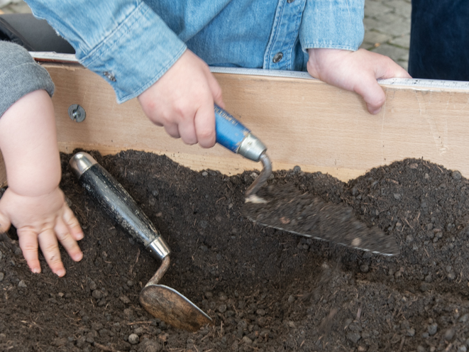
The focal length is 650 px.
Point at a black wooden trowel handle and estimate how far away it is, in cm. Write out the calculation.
Position in the image: (118, 204)
Edge pixels: (74, 155), (166, 255)
Size in the image = sqrt((166 - 74)^2 + (255 - 155)^2) = 136 px
True size ≈ 12.0 cm
Distance = focal length * true size / size in the image = 650 * 12.0 / 136 = 57.4 cm
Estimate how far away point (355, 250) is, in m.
0.546
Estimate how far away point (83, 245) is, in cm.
57.3
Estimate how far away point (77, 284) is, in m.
0.546
